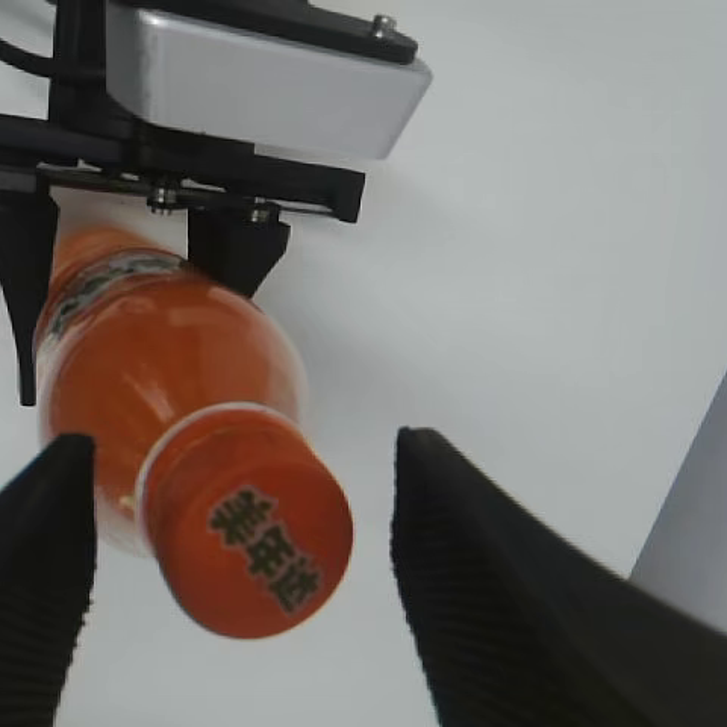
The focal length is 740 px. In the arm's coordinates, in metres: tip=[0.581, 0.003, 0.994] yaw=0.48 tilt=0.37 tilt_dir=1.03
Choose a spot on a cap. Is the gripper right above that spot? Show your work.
Cap: at (258, 542)
Where the gripper would land: (251, 491)
Gap right in the picture: about -0.004 m
Gap up in the picture: about 0.000 m
Picture right, in the arm's axes = (cos(yaw), sin(yaw)) = (cos(0.48), sin(0.48)) = (0.887, 0.462)
Picture up, in the arm's axes = (-sin(yaw), cos(yaw)) = (-0.462, 0.887)
Move = gap right * picture right + gap up * picture up = -0.004 * (0.887, 0.462) + 0.000 * (-0.462, 0.887) = (-0.004, -0.002) m
Goal = tip + move = (0.581, 0.003) + (-0.004, -0.002) = (0.577, 0.001) m
Length of the move = sqrt((-0.004)^2 + (-0.002)^2) = 0.004 m
Lined up (within 0.02 m)? 0.004 < 0.02, so yes
